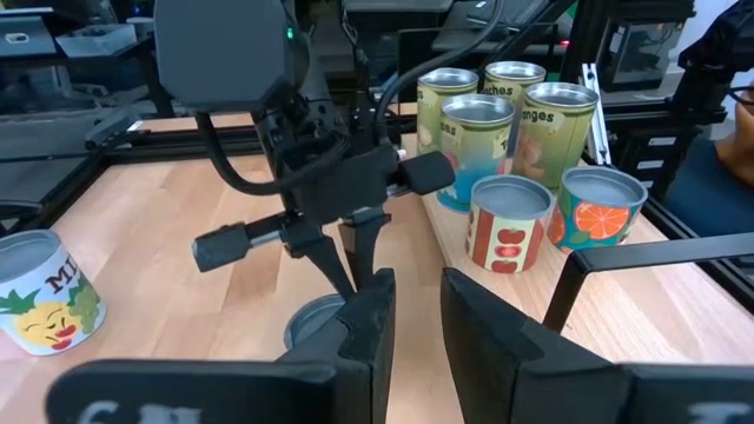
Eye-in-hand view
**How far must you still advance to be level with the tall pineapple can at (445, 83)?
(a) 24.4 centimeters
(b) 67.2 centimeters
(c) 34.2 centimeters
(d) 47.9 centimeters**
c

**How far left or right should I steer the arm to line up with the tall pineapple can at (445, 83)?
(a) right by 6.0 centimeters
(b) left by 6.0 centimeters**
a

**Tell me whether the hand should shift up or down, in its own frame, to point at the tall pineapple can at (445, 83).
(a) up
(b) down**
a

